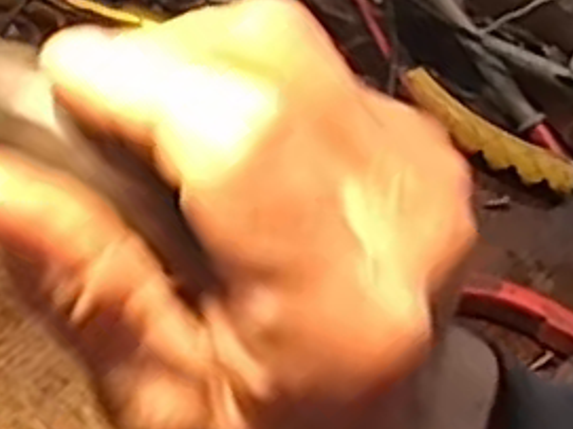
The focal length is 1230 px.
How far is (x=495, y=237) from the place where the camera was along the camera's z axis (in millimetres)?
478

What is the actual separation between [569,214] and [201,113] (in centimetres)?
31.0

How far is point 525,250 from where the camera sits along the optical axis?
476mm

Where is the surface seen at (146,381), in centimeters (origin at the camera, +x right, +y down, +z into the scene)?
(-2.6, 3.1, 23.6)

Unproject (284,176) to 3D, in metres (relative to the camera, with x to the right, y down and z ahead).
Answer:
(0.000, -0.006, 0.205)

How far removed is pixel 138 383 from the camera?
0.236m

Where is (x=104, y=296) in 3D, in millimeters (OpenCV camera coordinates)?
(-33, 15, 224)

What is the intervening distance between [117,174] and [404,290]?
0.185 feet

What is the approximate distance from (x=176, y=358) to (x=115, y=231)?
27 mm

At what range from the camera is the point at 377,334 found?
213 mm

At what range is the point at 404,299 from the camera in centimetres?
21.8

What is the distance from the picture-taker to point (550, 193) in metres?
0.488

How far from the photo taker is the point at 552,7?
0.514 meters

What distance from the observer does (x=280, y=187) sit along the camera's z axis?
0.671 feet

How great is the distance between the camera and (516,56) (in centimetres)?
48.6
